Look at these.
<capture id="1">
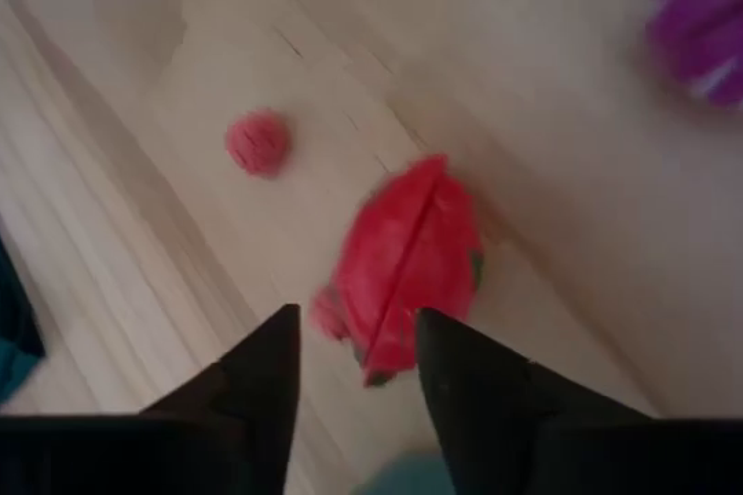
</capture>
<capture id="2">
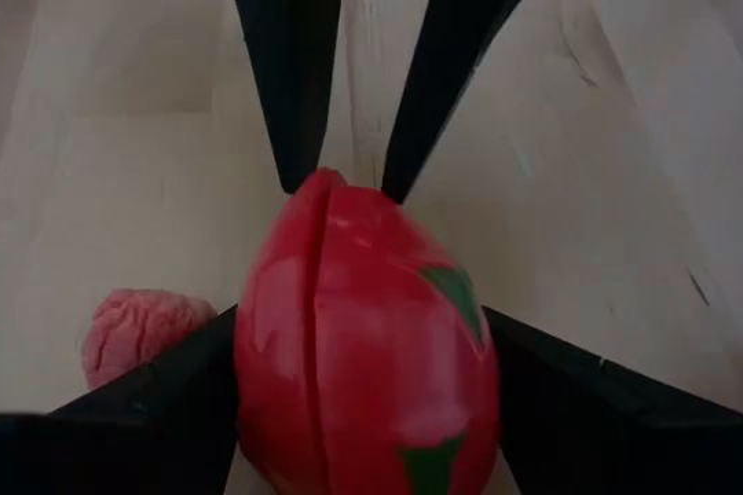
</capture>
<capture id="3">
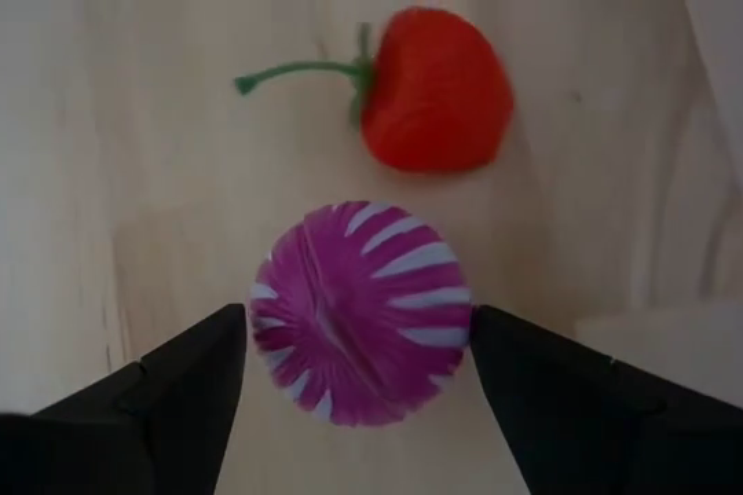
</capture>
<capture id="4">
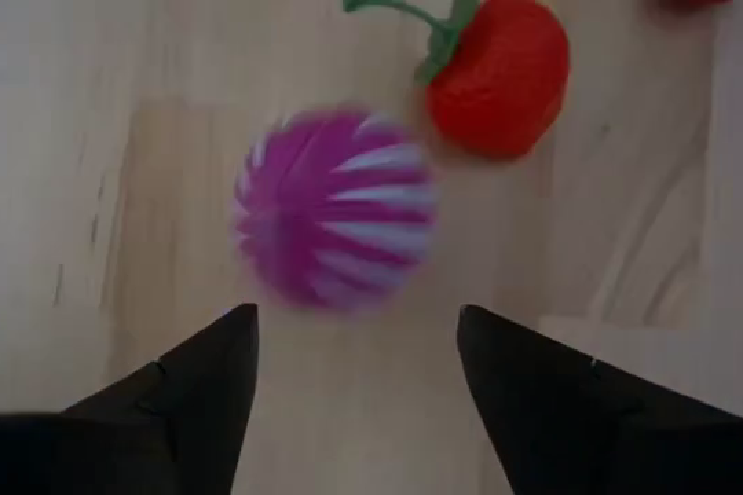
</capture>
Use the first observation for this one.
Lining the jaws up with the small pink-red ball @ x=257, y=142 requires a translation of 3.5 centimetres to the left and 3.5 centimetres up.
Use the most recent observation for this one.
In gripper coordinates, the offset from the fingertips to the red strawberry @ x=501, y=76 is 3.6 centimetres to the right, 5.9 centimetres up and 2.3 centimetres forward.
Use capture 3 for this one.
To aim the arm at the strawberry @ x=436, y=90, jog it 1.7 centimetres to the right and 5.5 centimetres up.
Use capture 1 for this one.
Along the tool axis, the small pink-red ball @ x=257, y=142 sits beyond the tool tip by 9.2 centimetres.
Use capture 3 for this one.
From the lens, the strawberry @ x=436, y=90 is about 10.2 centimetres away.
